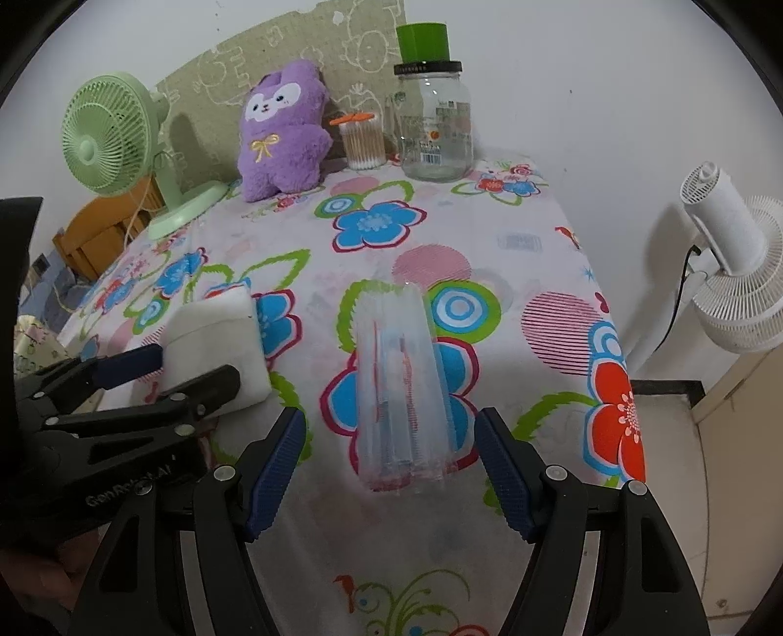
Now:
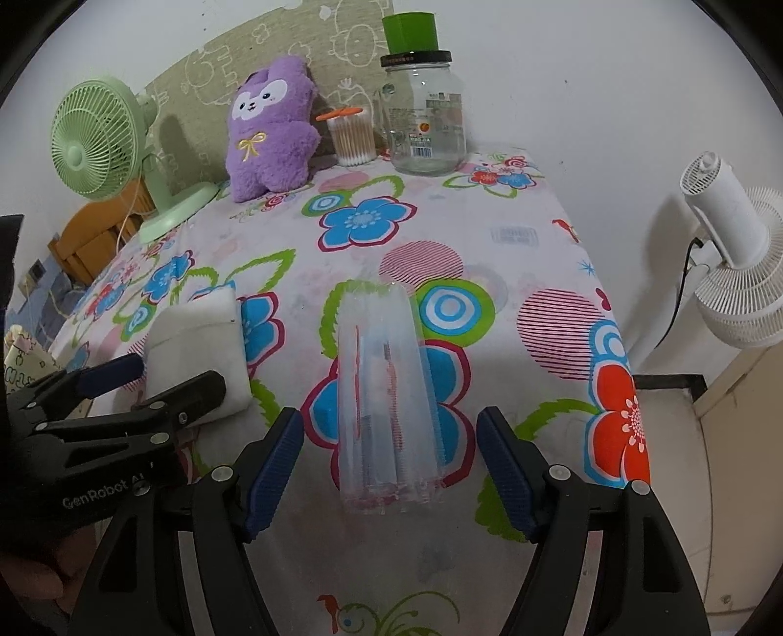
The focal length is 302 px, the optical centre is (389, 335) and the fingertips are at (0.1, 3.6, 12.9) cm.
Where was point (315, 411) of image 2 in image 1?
[333, 401]
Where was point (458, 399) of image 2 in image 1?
[467, 391]
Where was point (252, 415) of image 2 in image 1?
[271, 405]
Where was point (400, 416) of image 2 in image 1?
[415, 403]
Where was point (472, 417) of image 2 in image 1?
[481, 407]
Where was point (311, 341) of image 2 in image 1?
[329, 336]
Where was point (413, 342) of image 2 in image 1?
[427, 338]
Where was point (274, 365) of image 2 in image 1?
[292, 358]
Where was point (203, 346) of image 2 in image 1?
[222, 339]
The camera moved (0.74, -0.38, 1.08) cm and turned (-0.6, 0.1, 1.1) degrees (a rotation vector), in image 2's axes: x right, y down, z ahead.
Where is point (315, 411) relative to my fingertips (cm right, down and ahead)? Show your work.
In image 1: (333, 401)
Lens distortion: too large to triangulate
Depth by eye ~ 13.6 cm
Right of the camera ~ -3.5 cm
Down from the camera ~ 3.6 cm
Offset = (right, down, depth) - fingertips = (-3.5, 3.6, 13.6) - (0.1, 3.6, 12.9) = (-3.6, 0.0, 0.7) cm
Between the fingers? maybe
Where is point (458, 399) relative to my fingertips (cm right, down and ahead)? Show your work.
In image 1: (467, 391)
Lens distortion: small
Without the rotation = (467, 391) rotated by (0.6, -0.1, -1.1) degrees = (467, 386)
Disparity in y = 386 - 399 = -13 px
Pixels from centre = 386 - 335 = 51 px
Depth = (focal length * move down - pixels from centre * move ahead) / disparity = (302 * (-0.38) - 51 * 1.08) / (-13) = (-114.76 - 55.08) / (-13) = -169.84 / (-13) = 13.1 cm
Right of the camera ~ 3.1 cm
Down from the camera ~ 2.9 cm
Offset = (right, down, depth) - fingertips = (3.1, 2.9, 13.1) - (0.1, 3.6, 12.9) = (3.0, -0.7, 0.2) cm
Between the fingers? maybe
